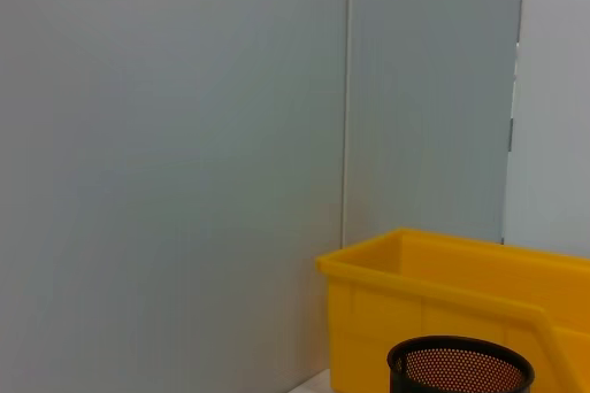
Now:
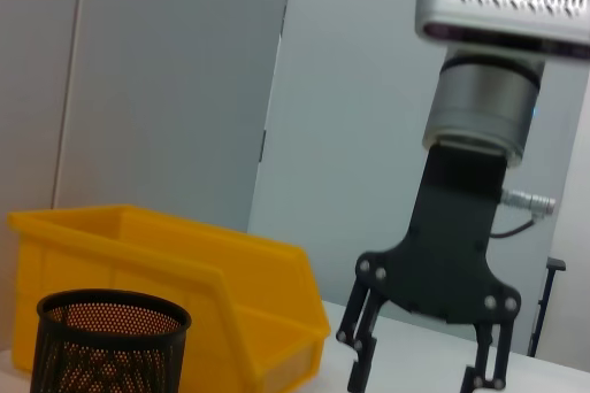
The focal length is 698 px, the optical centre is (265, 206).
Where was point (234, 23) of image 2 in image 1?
[476, 21]
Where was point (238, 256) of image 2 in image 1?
[531, 273]
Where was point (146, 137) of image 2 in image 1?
[409, 156]
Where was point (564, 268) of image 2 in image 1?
out of view
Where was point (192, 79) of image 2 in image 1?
[444, 89]
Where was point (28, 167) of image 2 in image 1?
[320, 210]
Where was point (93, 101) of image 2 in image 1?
[365, 137]
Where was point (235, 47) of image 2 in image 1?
[479, 44]
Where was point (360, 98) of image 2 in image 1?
out of view
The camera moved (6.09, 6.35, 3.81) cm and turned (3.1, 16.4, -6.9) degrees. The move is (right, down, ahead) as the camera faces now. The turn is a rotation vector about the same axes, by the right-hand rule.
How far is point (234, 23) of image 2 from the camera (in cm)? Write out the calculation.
Match in image 1: (476, 21)
Lens distortion: small
Without the rotation = (476, 21) rotated by (-3.1, -16.4, 6.9) degrees = (286, 82)
Parallax in y = 82 - 23 = 59 px
Pixels from centre = 82 - 206 = -124 px
Depth = (focal length * move down - pixels from centre * move ahead) / parallax = (698 * 6.35 - (-124) * 3.81) / 59 = (4432.3 - (-472.44)) / 59 = 4904.74 / 59 = 83.1 cm
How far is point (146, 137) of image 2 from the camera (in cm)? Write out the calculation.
Match in image 1: (409, 156)
Lens distortion: small
Without the rotation = (409, 156) rotated by (-3.1, -16.4, 6.9) degrees = (210, 200)
Parallax in x = 210 - 146 = 64 px
Pixels from centre = 210 - 265 = -55 px
Depth = (focal length * move right - pixels from centre * move ahead) / parallax = (698 * 6.09 - (-55) * 3.81) / 64 = (4250.82 - (-209.55)) / 64 = 4460.37 / 64 = 69.7 cm
